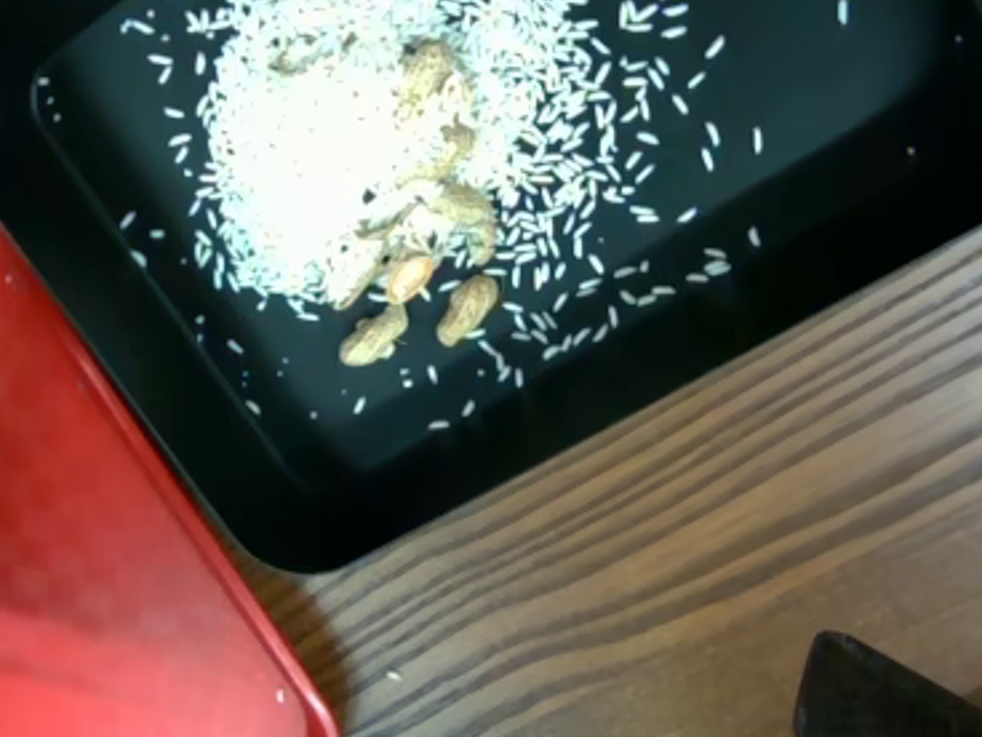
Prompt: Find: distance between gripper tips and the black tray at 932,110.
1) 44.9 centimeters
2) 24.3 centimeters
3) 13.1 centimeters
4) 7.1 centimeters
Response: 2

